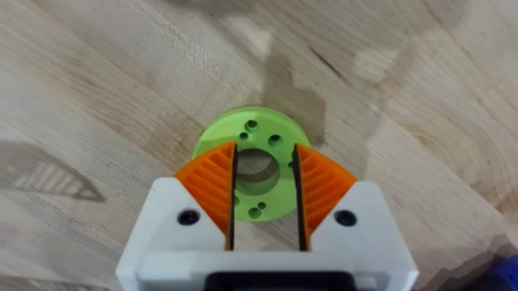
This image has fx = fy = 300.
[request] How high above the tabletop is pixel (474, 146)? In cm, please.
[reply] Its height is 0.0 cm.
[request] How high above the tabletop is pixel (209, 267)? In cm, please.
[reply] It's 14.2 cm up.
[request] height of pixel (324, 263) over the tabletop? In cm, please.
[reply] It's 14.3 cm up.
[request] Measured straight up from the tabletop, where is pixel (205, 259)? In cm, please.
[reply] It's 13.8 cm up.
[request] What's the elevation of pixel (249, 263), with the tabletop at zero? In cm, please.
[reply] Its height is 14.2 cm.
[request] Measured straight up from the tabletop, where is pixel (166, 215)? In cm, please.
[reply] Its height is 11.6 cm.
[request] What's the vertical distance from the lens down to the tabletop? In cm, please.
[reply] It's 20.9 cm up.
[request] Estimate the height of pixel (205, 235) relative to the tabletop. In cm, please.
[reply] It's 12.5 cm up.
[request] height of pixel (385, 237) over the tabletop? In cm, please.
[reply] Its height is 12.9 cm.
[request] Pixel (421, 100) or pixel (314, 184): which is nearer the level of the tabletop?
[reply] Pixel (421, 100) is lower.
